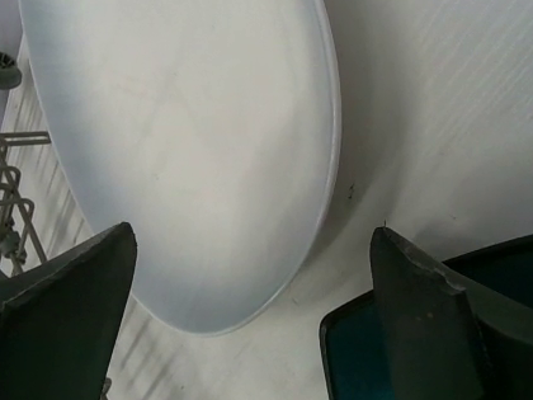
right of the claw: the plate near 178,36? Answer yes or no.
Answer:
No
Estimate depth: the plate near 178,36. Reply in plain English.
Answer:
The plate near 178,36 sits 25.8 cm from the camera.
